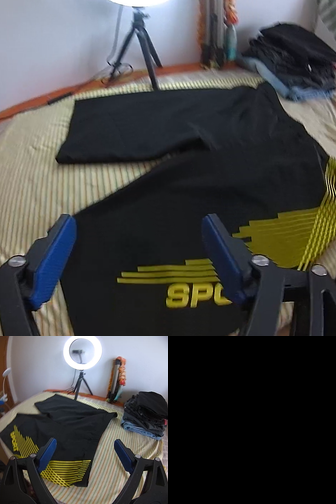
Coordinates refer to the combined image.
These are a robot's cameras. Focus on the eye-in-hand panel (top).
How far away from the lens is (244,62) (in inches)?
23.69

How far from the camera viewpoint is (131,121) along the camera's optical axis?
0.382 meters

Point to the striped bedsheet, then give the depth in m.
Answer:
(12,186), 0.286 m

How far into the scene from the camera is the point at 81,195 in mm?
281

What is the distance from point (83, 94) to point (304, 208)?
1.645 ft

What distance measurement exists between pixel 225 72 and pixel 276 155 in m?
0.359

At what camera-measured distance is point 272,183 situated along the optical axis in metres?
0.289

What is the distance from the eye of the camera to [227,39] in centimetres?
53.5

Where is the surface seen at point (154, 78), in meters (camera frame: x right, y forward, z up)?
(-0.027, 0.477, 0.207)

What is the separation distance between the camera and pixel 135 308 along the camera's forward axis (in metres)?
0.184

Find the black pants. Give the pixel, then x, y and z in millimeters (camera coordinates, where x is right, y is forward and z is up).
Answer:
(200, 172), at (44, 299, -6)

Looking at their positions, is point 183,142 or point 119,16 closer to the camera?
point 183,142

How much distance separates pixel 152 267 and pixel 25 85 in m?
0.569

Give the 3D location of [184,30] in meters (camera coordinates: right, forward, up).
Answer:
(0.061, 0.547, 0.400)

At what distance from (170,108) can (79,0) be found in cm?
36.8

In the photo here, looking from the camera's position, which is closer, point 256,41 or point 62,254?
point 62,254

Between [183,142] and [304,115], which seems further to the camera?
[304,115]

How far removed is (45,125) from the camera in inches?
15.65

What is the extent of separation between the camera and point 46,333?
15.2cm
